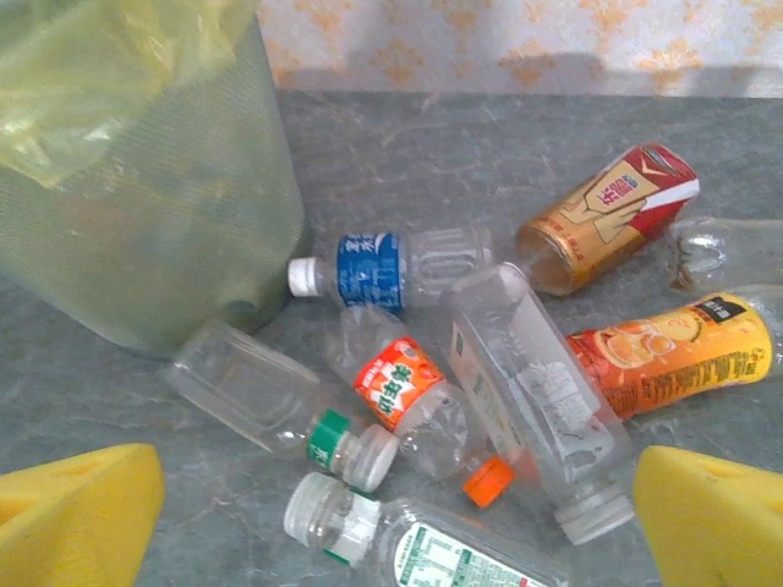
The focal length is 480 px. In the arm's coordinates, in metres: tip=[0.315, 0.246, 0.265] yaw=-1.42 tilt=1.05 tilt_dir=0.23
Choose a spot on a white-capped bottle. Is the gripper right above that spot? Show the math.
White-capped bottle: pixel (404, 543)
Spot straight below the gripper: (441, 554)
Error right in the image: about -0.019 m
Error up in the image: about 0.005 m
Image right, in the arm's axes = (cos(yaw), sin(yaw)) = (cos(-1.42), sin(-1.42)) = (0.150, -0.989)
Image up, in the arm's axes = (-sin(yaw), cos(yaw)) = (0.989, 0.150)
Move = error right * image right + error up * image up = -0.019 * (0.150, -0.989) + 0.005 * (0.989, 0.150) = (0.002, 0.020) m
Goal = tip + move = (0.315, 0.246) + (0.002, 0.020) = (0.317, 0.266) m
Distance to move = sqrt(0.002^2 + 0.020^2) = 0.02010 m
Lined up (within 0.02 m)? 0.02010 >= 0.02, so no
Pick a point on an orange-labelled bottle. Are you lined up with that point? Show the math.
Orange-labelled bottle: pixel (398, 382)
Spot straight below the gripper: (441, 554)
Error right in the image: about -0.023 m
Error up in the image: about 0.098 m
Image right, in the arm's axes = (cos(yaw), sin(yaw)) = (cos(-1.42), sin(-1.42)) = (0.150, -0.989)
Image up, in the arm's axes = (-sin(yaw), cos(yaw)) = (0.989, 0.150)
Move = error right * image right + error up * image up = -0.023 * (0.150, -0.989) + 0.098 * (0.989, 0.150) = (0.093, 0.037) m
Goal = tip + move = (0.315, 0.246) + (0.093, 0.037) = (0.408, 0.283) m
Distance to move = sqrt(0.093^2 + 0.037^2) = 0.100 m
Lined up (within 0.02 m)? 0.100 >= 0.02, so no
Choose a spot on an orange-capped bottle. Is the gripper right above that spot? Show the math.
Orange-capped bottle: pixel (437, 423)
Spot straight below the gripper: (441, 554)
Error right in the image: about 0.001 m
Error up in the image: about 0.072 m
Image right, in the arm's axes = (cos(yaw), sin(yaw)) = (cos(-1.42), sin(-1.42)) = (0.150, -0.989)
Image up, in the arm's axes = (-sin(yaw), cos(yaw)) = (0.989, 0.150)
Move = error right * image right + error up * image up = 0.001 * (0.150, -0.989) + 0.072 * (0.989, 0.150) = (0.071, 0.010) m
Goal = tip + move = (0.315, 0.246) + (0.071, 0.010) = (0.386, 0.256) m
Distance to move = sqrt(0.071^2 + 0.010^2) = 0.072 m
Lined up (within 0.02 m)? 0.072 >= 0.02, so no
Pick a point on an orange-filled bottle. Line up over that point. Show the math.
Orange-filled bottle: pixel (673, 355)
Spot straight below the gripper: (441, 554)
Error right in the image: about 0.151 m
Error up in the image: about 0.109 m
Image right, in the arm's axes = (cos(yaw), sin(yaw)) = (cos(-1.42), sin(-1.42)) = (0.150, -0.989)
Image up, in the arm's axes = (-sin(yaw), cos(yaw)) = (0.989, 0.150)
Move = error right * image right + error up * image up = 0.151 * (0.150, -0.989) + 0.109 * (0.989, 0.150) = (0.130, -0.133) m
Goal = tip + move = (0.315, 0.246) + (0.130, -0.133) = (0.445, 0.113) m
Distance to move = sqrt(0.130^2 + (-0.133)^2) = 0.186 m
Lined up before the move (within 0.02 m)? 0.186 >= 0.02, so no
